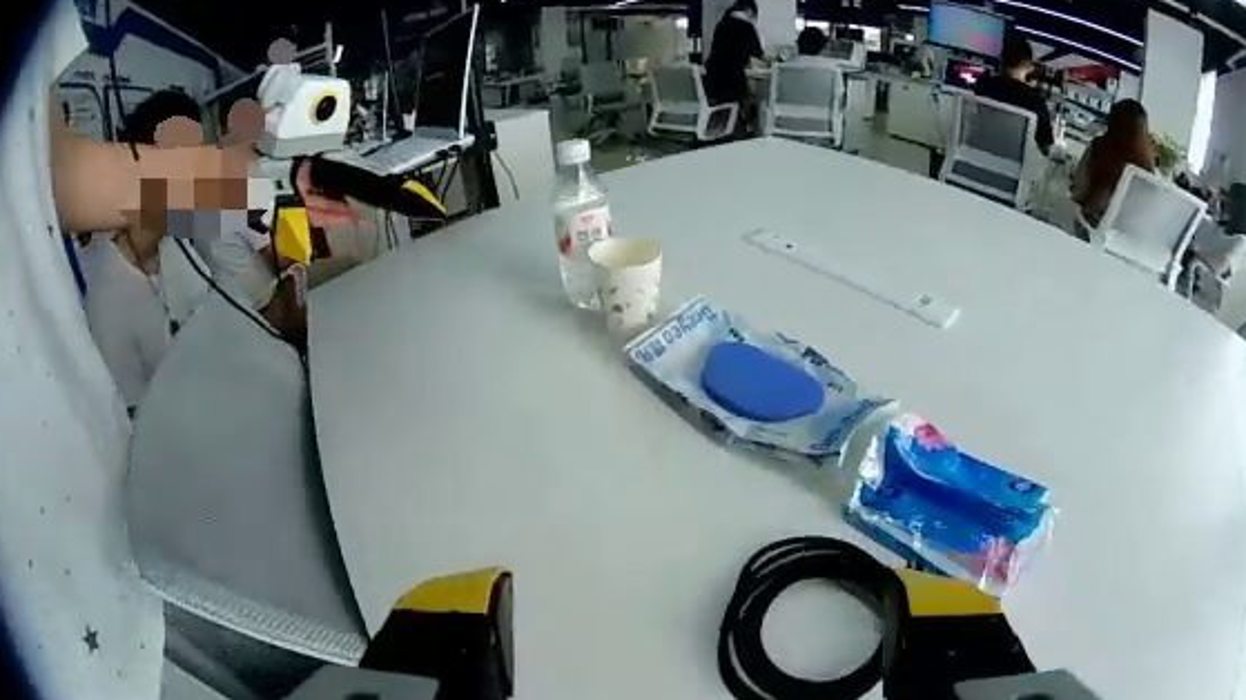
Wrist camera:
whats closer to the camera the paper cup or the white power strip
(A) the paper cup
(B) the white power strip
(A) the paper cup
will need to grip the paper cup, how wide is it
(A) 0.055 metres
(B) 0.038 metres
(A) 0.055 metres
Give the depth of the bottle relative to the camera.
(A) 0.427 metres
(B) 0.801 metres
(A) 0.427 metres
